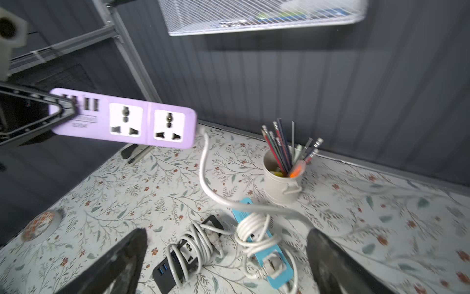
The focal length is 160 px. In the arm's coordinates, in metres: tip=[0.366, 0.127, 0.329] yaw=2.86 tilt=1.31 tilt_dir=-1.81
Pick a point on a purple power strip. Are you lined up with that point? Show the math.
Purple power strip: pixel (127, 119)
Where the gripper would land if it went straight down: below the picture
Gap right in the picture ≈ -0.118 m
Gap up in the picture ≈ 0.123 m
Picture right, in the arm's axes = (cos(yaw), sin(yaw)) = (cos(2.86), sin(2.86)) = (-0.961, 0.278)
Picture up, in the arm's axes = (-sin(yaw), cos(yaw)) = (-0.278, -0.961)
Move = gap right × picture right + gap up × picture up = -0.118 × (-0.961, 0.278) + 0.123 × (-0.278, -0.961) = (0.079, -0.151) m
Target = tip + move = (0.366, 0.127) + (0.079, -0.151) = (0.445, -0.024) m
Length of the move = √(0.079² + (-0.151)²) = 0.170 m
Lined up (within 0.02 m)? 0.170 ≥ 0.02, so no
